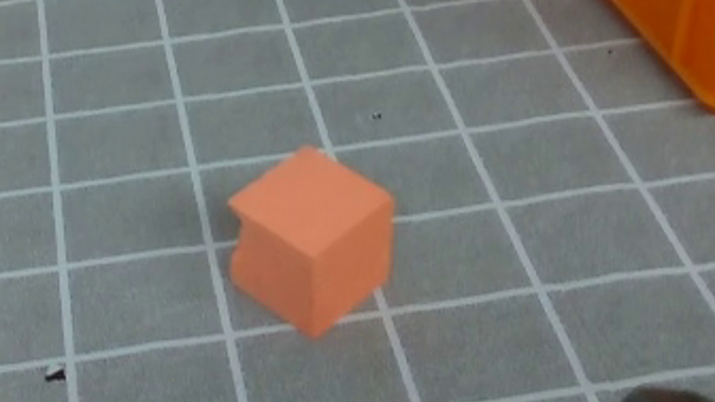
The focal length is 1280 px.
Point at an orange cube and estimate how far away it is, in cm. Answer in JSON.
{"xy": [311, 239], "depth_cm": 37.4}
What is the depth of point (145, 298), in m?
0.41
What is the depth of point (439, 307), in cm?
40.1
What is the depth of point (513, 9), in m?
0.52
